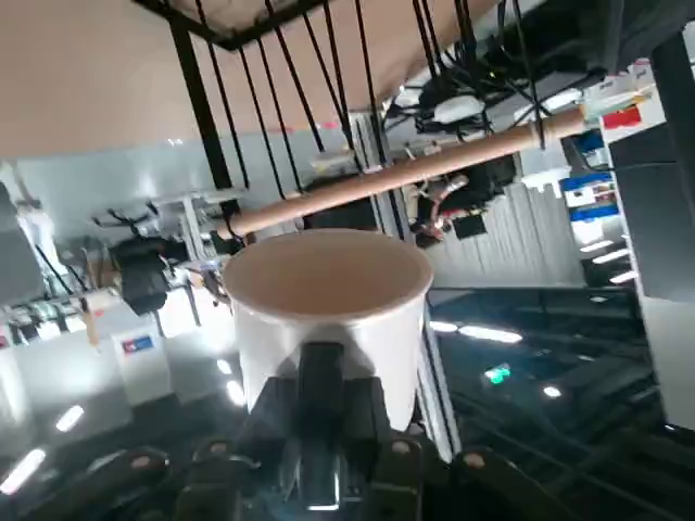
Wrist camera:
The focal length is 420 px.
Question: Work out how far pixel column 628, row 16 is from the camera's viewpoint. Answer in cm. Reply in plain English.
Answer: 41 cm.

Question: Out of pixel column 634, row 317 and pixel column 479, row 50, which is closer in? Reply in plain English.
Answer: It looks like pixel column 479, row 50 is nearer.

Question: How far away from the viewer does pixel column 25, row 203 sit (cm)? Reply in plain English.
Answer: 137 cm or so.

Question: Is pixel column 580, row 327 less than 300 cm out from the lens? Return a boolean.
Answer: false

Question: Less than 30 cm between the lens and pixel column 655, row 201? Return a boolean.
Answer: false

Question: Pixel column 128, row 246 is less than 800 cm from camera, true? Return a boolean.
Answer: true

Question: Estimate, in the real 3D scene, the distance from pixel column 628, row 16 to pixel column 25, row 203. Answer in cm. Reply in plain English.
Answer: About 165 cm.

